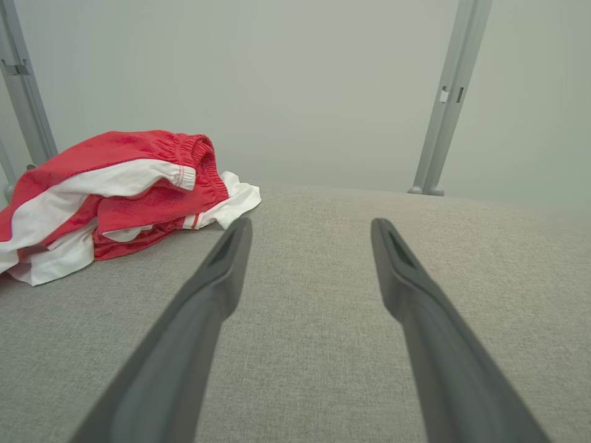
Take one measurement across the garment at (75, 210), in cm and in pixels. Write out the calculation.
True span ≈ 10.9 cm
Opposite edges: (57, 155), (92, 261)
Span in pixels = sqrt((92 - 57)^2 + (261 - 155)^2) = 112 px
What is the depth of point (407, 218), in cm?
38.2
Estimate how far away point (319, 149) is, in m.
0.74
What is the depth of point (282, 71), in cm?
65.2
